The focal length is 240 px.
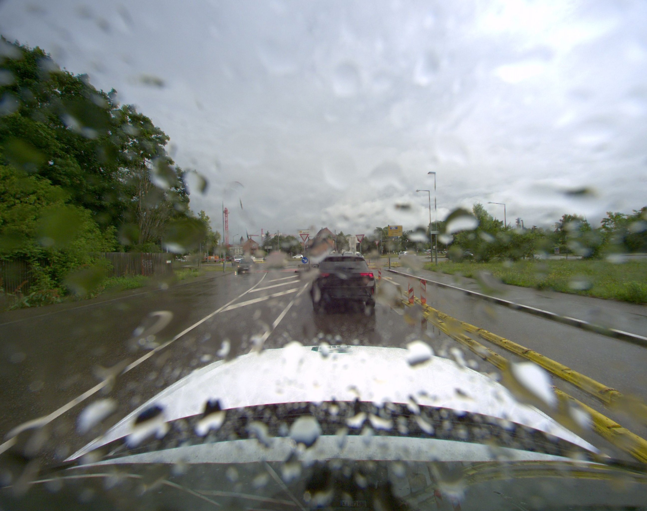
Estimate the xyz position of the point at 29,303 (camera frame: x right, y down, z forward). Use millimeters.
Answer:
(-10320, 1676, 8367)

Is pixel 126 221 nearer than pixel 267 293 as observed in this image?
No

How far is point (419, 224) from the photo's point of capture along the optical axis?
24.6 m

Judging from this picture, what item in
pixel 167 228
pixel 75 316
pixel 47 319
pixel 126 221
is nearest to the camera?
pixel 47 319

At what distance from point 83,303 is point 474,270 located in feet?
62.0

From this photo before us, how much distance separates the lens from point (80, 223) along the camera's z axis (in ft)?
42.8

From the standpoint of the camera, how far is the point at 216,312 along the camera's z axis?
22.8ft

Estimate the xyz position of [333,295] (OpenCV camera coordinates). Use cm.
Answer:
(14, 104, 623)

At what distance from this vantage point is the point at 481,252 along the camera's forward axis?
23.0 meters

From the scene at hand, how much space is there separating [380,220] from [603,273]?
1663 cm

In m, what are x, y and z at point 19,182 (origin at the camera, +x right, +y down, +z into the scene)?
(-12.65, -2.89, 9.93)

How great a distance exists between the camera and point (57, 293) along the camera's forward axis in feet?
30.8

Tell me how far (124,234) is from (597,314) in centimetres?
2375

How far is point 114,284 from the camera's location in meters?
12.2

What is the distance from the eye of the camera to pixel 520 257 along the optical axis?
21763mm

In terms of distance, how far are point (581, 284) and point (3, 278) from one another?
19.1m

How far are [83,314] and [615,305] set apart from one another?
17.3m

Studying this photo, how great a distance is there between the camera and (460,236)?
992 inches

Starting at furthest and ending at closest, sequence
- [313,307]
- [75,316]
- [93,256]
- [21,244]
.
[93,256]
[75,316]
[21,244]
[313,307]

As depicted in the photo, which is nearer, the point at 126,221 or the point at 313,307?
the point at 313,307

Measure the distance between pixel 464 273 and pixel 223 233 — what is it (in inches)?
1194

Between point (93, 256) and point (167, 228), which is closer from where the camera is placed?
point (93, 256)

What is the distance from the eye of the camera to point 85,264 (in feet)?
33.6
